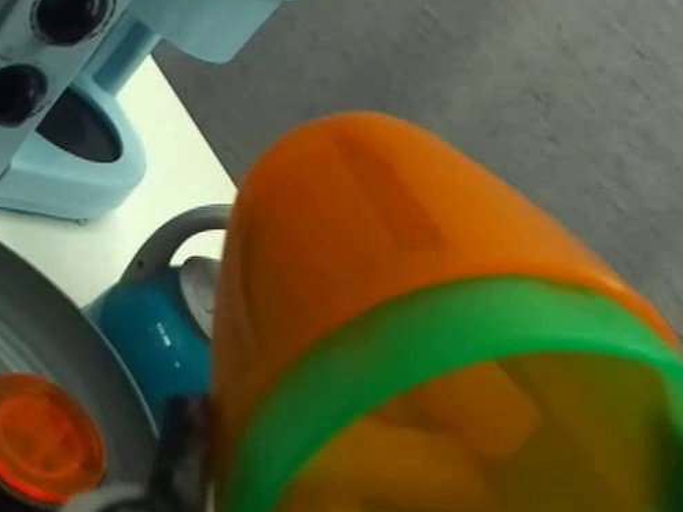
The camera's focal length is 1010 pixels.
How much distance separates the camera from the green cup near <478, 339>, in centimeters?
13.0 cm.

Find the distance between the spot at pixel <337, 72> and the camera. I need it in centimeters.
I'd say 120.1 cm.

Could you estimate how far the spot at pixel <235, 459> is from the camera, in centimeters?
Estimated at 13.6 cm.

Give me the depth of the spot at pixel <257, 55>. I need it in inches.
I'd say 49.4 in.

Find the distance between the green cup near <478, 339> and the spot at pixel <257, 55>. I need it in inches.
About 45.7 in apart.

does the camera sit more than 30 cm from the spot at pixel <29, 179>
Yes.

